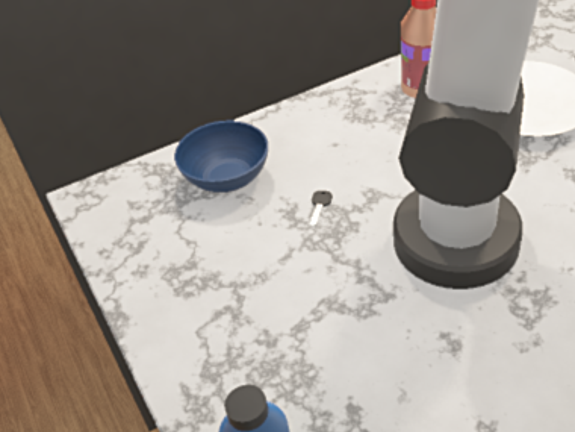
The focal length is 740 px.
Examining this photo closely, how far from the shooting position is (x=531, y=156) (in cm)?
87.5

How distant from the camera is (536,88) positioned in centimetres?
96.4

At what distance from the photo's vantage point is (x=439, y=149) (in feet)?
2.082

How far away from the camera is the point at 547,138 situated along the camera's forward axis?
35.27 inches

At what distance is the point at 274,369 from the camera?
0.706m

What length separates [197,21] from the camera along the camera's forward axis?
1.175m

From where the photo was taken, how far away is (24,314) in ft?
6.729

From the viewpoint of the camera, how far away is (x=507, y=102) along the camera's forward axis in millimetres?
621

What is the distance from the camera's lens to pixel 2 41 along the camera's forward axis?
1.056 meters
